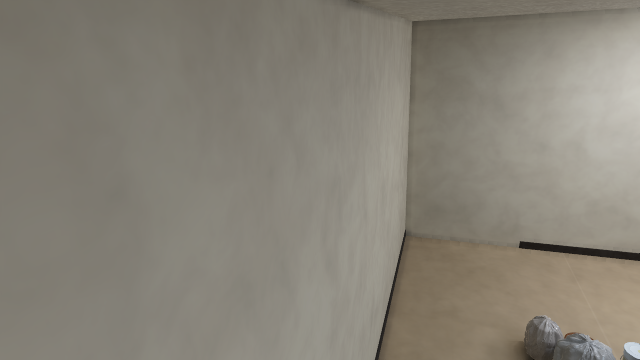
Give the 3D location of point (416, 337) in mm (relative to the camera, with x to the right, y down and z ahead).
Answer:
(820, 1338, 3231)

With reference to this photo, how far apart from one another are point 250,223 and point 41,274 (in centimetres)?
46.2

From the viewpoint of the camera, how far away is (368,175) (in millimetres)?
2170

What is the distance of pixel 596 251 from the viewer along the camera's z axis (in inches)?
166.38

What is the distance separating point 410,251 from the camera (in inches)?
178.16

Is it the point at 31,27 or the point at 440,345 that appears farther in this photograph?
the point at 440,345

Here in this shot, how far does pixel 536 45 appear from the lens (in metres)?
3.748

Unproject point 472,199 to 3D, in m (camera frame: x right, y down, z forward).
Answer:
(1.790, 0.229, 4.464)

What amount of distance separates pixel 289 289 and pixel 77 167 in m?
0.764

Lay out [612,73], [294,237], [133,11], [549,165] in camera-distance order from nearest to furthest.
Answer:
[133,11], [294,237], [612,73], [549,165]

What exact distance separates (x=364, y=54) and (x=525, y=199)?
3307 millimetres

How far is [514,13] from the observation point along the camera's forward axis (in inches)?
133.72

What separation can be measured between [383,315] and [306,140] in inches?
100.02

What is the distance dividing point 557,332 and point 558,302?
2.802ft

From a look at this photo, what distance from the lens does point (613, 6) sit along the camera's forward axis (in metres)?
3.030

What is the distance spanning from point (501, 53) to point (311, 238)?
3533 millimetres

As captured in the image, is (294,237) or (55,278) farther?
(294,237)

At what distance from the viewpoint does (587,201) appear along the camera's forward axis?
4091mm

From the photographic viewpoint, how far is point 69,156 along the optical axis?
424mm

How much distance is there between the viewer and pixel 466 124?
420.0 cm

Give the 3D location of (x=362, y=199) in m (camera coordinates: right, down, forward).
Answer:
(0.229, 0.105, 2.047)

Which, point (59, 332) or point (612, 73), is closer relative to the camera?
point (59, 332)

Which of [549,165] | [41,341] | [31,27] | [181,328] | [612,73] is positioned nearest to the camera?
[31,27]
